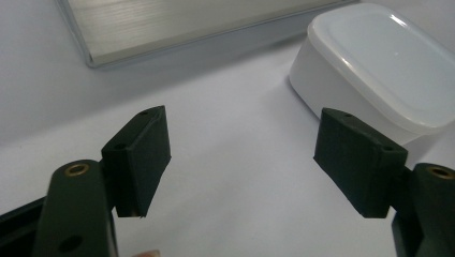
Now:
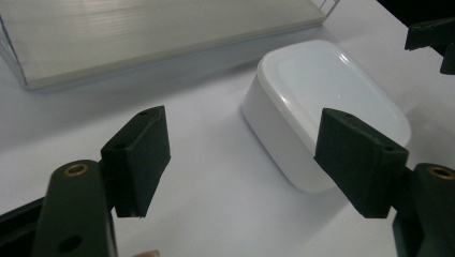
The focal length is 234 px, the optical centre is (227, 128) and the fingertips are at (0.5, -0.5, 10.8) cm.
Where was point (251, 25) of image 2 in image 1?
[290, 1]
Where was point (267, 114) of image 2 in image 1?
[321, 78]
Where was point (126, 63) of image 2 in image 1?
[173, 41]
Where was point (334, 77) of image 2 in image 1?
[389, 37]
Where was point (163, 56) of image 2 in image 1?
[207, 34]
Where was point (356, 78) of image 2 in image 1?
[414, 37]
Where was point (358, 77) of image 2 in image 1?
[416, 36]
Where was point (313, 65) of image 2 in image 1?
[366, 26]
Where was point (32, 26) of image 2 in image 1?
[92, 11]
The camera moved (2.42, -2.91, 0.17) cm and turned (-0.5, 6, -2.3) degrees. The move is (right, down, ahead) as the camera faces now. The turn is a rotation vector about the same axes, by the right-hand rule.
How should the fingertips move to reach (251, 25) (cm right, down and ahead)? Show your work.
Match in image 1: (290, 1)
Lens distortion: small
Corrected for the turn = (290, 1) rotated by (0.5, -6, 2.3) degrees = (270, 3)
Shift in y = 3 - 25 = -22 px
Pixels from centre = 3 - 128 = -125 px
Depth = (focal length · move down - pixels from centre · move ahead) / shift = (234 · (-2.91) - (-125) · 0.17) / (-22) = (-680.94 - (-21.25)) / (-22) = -659.69 / (-22) = 30.0 cm
Right of the camera ≈ 3.1 cm
Down from the camera ≈ -13.4 cm
Offset = (right, down, depth) - fingertips = (3.1, -13.4, 30.0) - (0.5, -0.5, 10.8) = (2.6, -12.9, 19.2) cm
If I closed now, would that point be between the fingertips? no
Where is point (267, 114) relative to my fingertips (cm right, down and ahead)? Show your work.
Match in image 1: (321, 78)
Lens distortion: small
Corrected for the turn = (321, 78) rotated by (0.5, -6, 2.3) degrees = (296, 81)
Shift in y = 81 - 114 = -33 px
Pixels from centre = 81 - 128 = -47 px
Depth = (focal length · move down - pixels from centre · move ahead) / shift = (234 · (-2.91) - (-47) · 0.17) / (-33) = (-680.94 - (-7.99)) / (-33) = -672.95 / (-33) = 20.4 cm
Right of the camera = (x - centre x) · depth / focal length = (267 - 227) · 20.4 / 234 = 3.5 cm
Down from the camera = (y - centre y) · depth / focal length = (114 - 128) · 20.4 / 234 = -1.2 cm
Offset = (right, down, depth) - fingertips = (3.5, -1.2, 20.4) - (0.5, -0.5, 10.8) = (3.0, -0.7, 9.6) cm
If I closed now, would that point be between the fingertips? no
